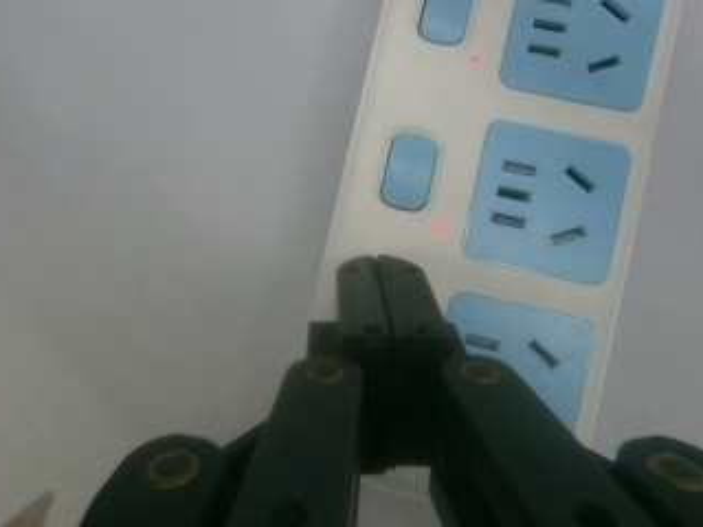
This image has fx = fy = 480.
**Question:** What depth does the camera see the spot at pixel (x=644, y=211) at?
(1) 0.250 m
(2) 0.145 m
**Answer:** 2

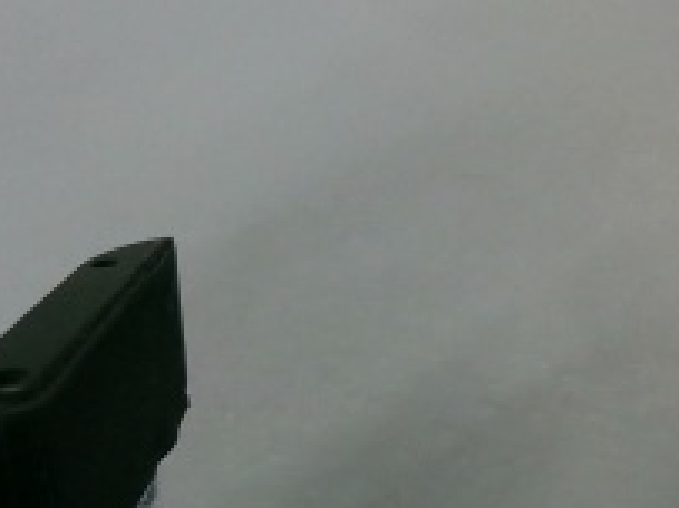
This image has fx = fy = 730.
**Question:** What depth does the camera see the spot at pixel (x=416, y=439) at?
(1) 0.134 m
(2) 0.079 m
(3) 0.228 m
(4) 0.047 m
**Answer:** 1

